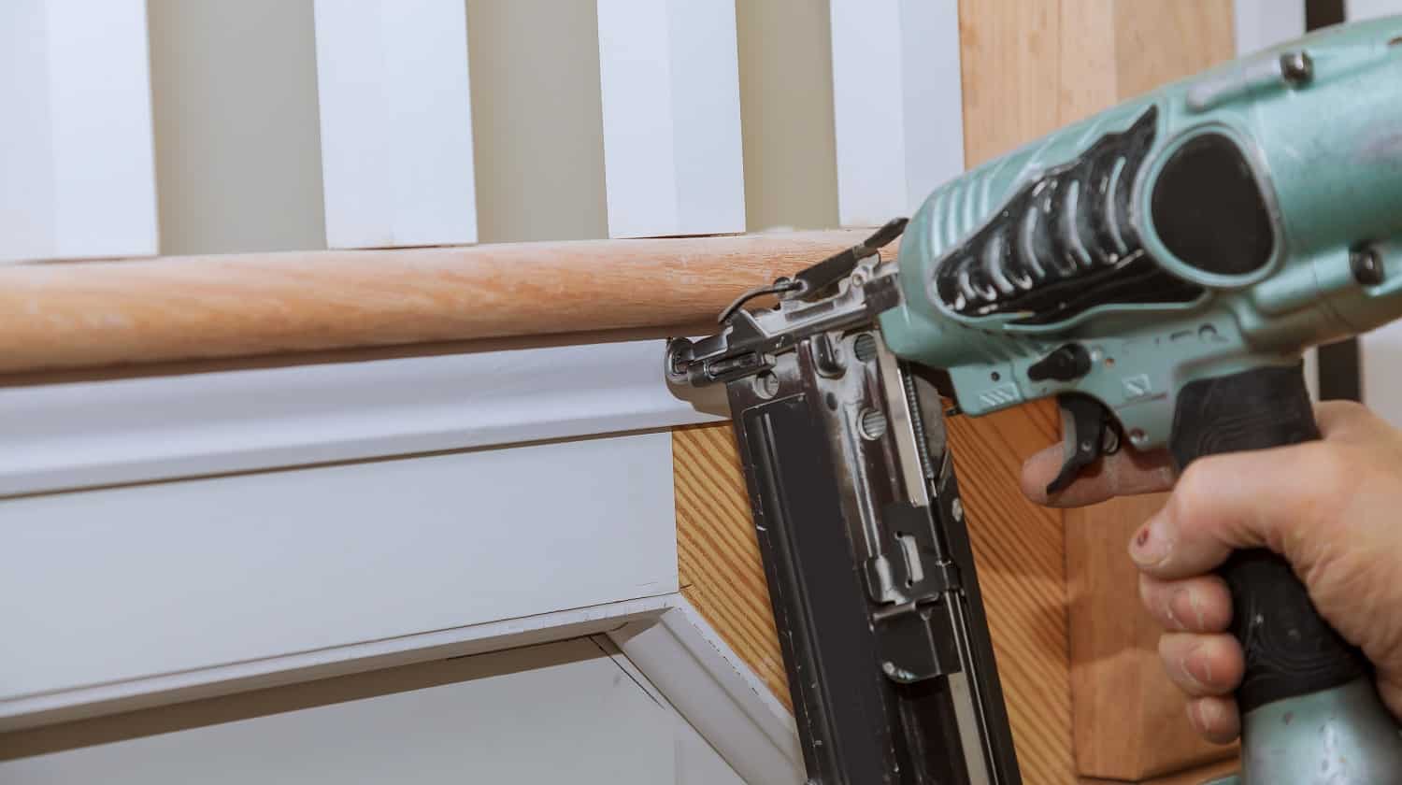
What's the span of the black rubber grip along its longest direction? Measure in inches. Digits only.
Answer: 4.2
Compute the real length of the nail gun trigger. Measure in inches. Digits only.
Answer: 1.4
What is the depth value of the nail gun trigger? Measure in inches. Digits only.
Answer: 21.2
